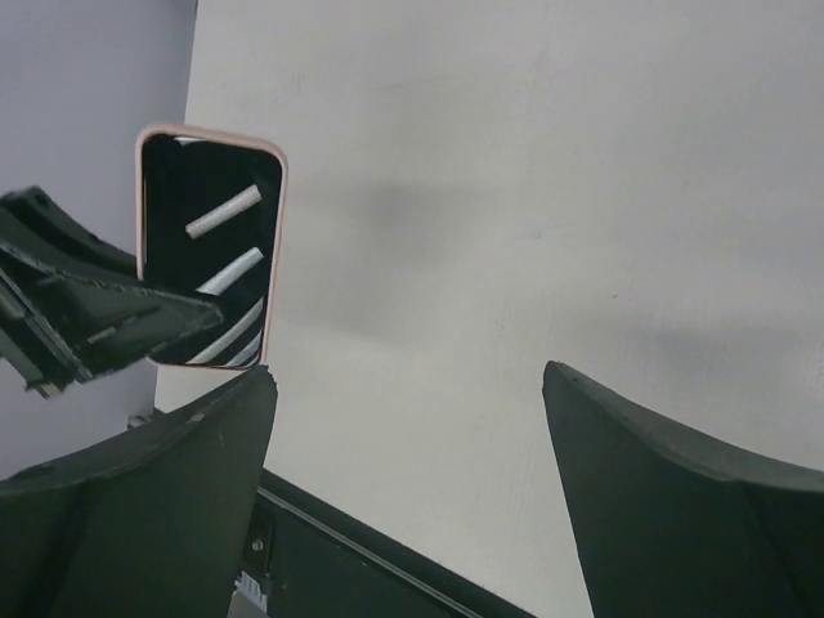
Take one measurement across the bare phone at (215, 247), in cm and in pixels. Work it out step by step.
True span ~ 7.5 cm
Endpoints: (137, 241), (277, 253)
Span in pixels = sqrt((277 - 137)**2 + (253 - 241)**2) = 141 px
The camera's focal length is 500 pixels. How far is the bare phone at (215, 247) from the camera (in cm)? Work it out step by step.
Distance = focal length * true span / span in pixels = 500 * 7.5 / 141 = 26.6 cm
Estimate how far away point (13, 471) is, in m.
0.730
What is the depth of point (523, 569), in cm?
40.2
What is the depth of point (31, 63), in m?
0.671
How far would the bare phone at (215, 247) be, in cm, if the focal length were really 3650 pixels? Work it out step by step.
Distance = focal length * true span / span in pixels = 3650 * 7.5 / 141 = 194.1 cm
